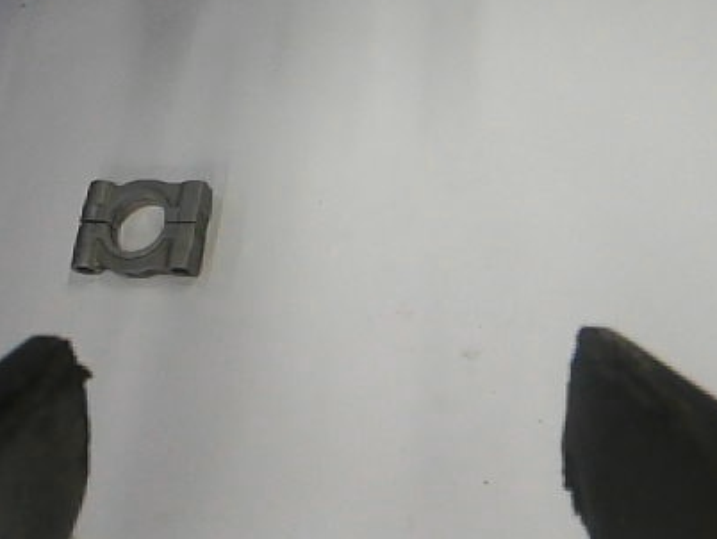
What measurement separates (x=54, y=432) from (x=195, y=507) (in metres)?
0.215

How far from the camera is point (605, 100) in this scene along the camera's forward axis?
34.0 centimetres

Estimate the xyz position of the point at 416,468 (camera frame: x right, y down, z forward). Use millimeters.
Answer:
(19, 66, 303)

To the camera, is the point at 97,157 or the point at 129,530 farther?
the point at 97,157

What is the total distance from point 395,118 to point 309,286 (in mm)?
78

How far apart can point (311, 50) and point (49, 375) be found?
0.291m

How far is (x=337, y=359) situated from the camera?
32.1 cm

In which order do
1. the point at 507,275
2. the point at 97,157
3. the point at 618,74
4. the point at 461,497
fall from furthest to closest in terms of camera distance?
the point at 97,157 → the point at 618,74 → the point at 507,275 → the point at 461,497

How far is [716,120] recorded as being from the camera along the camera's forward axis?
330 mm

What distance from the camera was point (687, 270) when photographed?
312mm

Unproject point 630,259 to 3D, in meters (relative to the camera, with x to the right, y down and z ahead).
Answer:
(0.095, -0.004, 0.316)

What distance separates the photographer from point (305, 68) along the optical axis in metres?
0.370

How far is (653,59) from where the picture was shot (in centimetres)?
34.3

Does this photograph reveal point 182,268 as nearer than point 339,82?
Yes

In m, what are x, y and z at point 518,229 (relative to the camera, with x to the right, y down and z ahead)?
(0.059, -0.015, 0.327)

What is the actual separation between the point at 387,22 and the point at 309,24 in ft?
0.115

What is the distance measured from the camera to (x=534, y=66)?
35.1cm

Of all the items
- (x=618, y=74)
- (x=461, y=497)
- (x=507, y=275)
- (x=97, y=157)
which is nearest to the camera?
(x=461, y=497)

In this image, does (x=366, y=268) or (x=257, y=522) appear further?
(x=366, y=268)

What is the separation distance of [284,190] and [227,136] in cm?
3.8

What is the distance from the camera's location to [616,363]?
4.09 inches

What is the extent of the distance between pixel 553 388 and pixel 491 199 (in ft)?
0.241

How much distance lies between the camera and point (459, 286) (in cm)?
32.3
